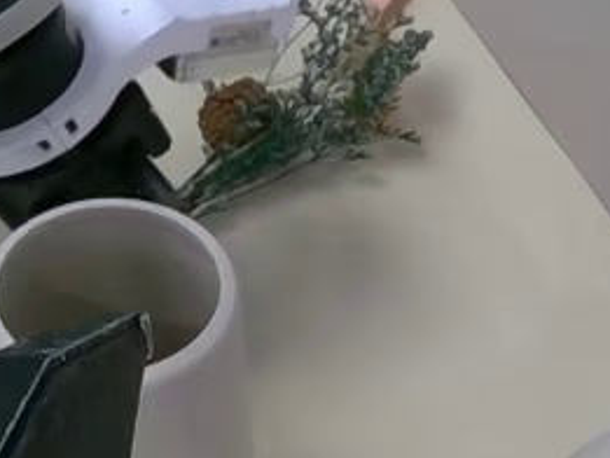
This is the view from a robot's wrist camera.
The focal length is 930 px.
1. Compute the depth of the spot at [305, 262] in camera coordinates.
40.5 centimeters
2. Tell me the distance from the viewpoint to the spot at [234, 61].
31.1 centimeters
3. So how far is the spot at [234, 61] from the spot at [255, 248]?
11.5 centimeters
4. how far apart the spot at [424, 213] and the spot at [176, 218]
23.4 centimeters
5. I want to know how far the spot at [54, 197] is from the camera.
29.4 centimeters
